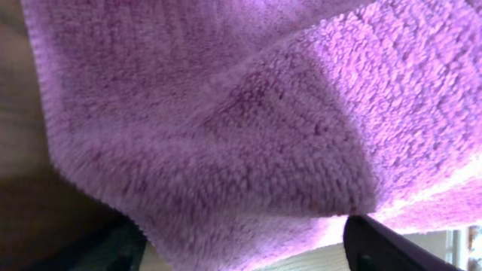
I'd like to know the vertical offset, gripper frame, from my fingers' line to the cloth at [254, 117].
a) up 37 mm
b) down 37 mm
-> a
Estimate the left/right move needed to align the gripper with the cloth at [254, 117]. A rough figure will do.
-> Right 5 mm
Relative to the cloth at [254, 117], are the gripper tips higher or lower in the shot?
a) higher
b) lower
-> b
